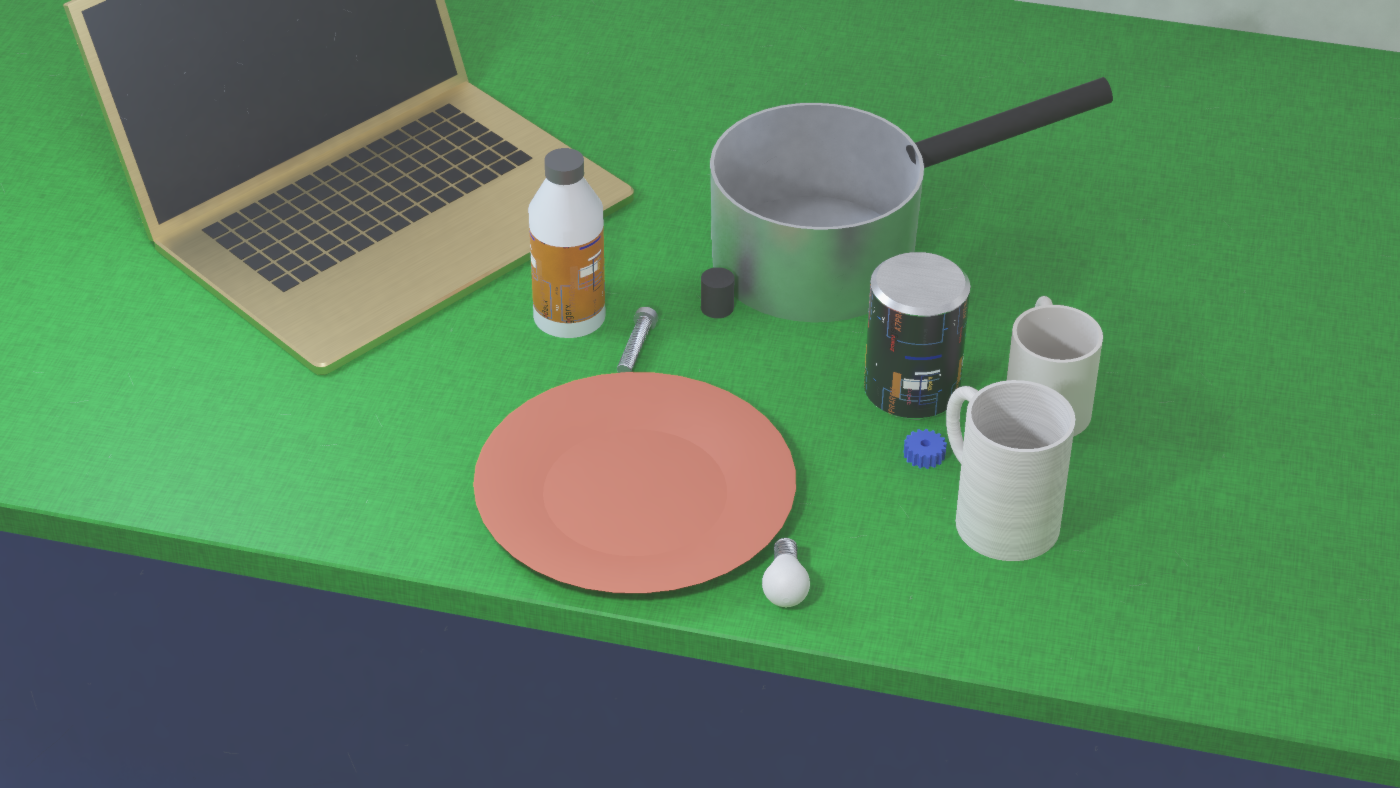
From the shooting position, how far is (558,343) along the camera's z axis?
1995 millimetres

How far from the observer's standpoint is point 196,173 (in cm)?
208.5

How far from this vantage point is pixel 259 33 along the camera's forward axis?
6.887 feet

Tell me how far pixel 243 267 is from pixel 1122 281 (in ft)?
2.333

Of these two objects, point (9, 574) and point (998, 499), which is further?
point (9, 574)

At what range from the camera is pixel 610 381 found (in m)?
1.936

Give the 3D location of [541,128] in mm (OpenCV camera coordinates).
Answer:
(-138, -232, 2213)

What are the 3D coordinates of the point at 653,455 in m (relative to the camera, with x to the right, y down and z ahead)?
(-0.035, 0.046, 1.892)

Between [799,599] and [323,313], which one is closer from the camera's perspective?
[799,599]

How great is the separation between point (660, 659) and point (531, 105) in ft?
2.878

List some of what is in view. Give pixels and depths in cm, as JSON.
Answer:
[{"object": "mug", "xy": [1058, 354], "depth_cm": 194.0}, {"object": "cylinder", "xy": [717, 292], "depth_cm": 200.2}]

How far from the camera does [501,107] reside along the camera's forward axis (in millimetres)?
2216

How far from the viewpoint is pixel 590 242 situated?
1.947 m

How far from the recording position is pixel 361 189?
2.123 metres

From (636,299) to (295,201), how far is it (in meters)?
0.307

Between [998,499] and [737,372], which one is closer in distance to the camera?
[998,499]

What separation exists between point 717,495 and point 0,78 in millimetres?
835

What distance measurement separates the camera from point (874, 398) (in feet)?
6.338
